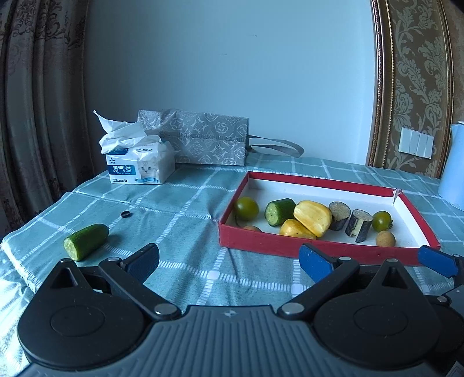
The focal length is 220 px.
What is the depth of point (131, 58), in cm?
73.4
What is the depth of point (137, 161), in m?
0.41
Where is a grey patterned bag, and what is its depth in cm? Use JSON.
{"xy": [203, 138], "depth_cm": 51.8}
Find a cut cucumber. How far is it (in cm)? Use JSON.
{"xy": [89, 238], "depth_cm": 23.5}
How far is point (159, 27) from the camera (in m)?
0.66
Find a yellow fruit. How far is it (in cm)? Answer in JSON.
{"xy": [311, 214], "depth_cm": 25.6}
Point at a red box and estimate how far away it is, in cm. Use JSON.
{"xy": [413, 233], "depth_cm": 26.1}
